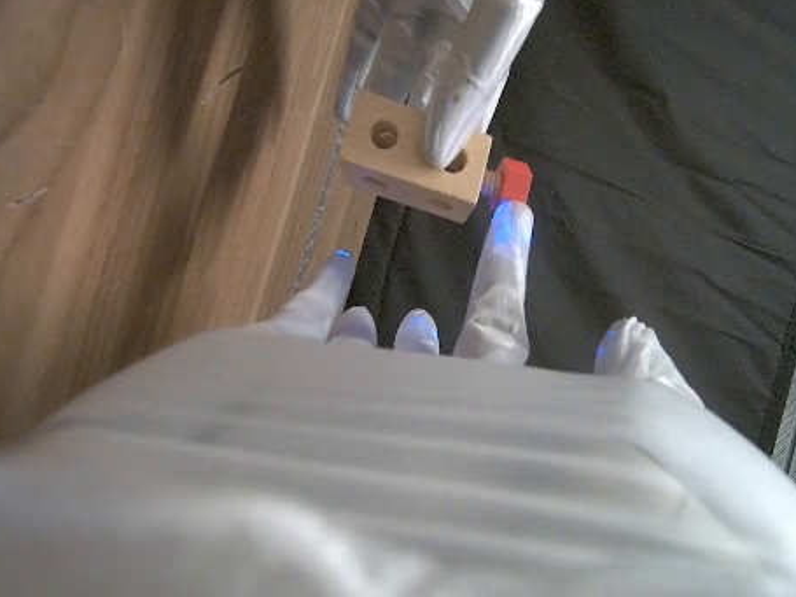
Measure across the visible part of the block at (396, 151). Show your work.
Actual span ≈ 5.2 cm
Edges: (346, 135), (482, 181)
Span in pixels = √((482 - 346)² + (181 - 135)²) = 144 px
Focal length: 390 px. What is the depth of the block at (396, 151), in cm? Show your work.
Distance = focal length · actual span / span in pixels = 390 · 5.2 / 144 = 14.1 cm
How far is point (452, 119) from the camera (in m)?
0.14
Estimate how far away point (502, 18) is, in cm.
13.0
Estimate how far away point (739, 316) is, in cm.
71.1
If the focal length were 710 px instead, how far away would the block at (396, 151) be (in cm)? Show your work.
Distance = focal length · actual span / span in pixels = 710 · 5.2 / 144 = 25.6 cm
